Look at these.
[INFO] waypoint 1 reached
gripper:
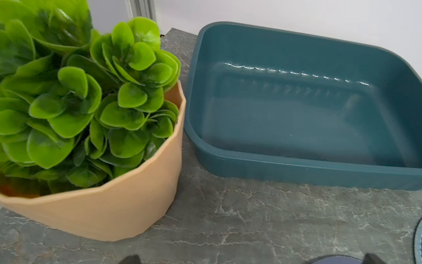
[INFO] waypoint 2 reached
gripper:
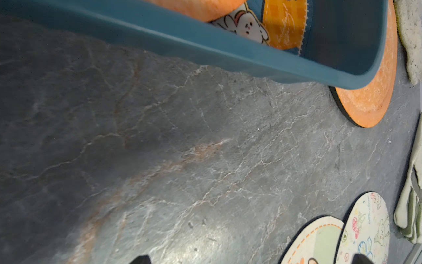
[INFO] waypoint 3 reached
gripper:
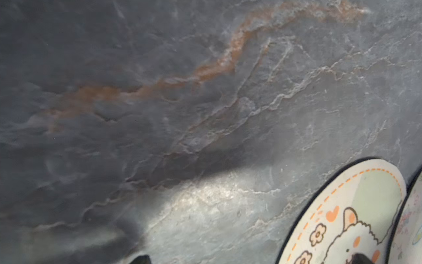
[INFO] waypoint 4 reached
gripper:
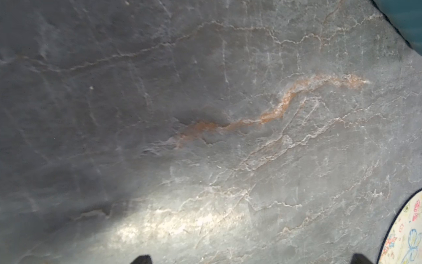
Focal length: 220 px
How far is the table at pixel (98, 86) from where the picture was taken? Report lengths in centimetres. It's about 11.0 centimetres away.
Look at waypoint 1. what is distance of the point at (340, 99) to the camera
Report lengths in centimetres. Estimated at 36.9 centimetres.
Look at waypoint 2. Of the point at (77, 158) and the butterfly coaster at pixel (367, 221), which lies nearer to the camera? the point at (77, 158)
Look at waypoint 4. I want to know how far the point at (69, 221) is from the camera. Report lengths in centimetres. 11.4 centimetres or so.
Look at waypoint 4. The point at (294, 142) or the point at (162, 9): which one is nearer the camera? The point at (162, 9) is nearer.
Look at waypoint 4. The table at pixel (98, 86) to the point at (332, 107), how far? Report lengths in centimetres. Roughly 16.0 centimetres.
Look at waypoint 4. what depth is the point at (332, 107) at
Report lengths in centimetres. Roughly 16.8 centimetres from the viewpoint.
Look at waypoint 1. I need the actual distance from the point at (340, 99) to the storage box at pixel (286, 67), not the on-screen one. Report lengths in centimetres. Around 11.2 centimetres, point to point.
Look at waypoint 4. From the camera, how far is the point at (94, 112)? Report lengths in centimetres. I'd say 11.1 centimetres.
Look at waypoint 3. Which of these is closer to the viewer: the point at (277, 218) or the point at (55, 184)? The point at (55, 184).
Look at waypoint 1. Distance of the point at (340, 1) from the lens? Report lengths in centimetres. Depth: 34.2 centimetres.
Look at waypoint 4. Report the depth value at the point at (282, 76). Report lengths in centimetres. Maybe 14.6 centimetres.
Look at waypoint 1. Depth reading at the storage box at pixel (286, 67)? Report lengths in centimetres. Approximately 38.4 centimetres.
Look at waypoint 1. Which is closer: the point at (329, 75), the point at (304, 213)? The point at (304, 213) is closer.
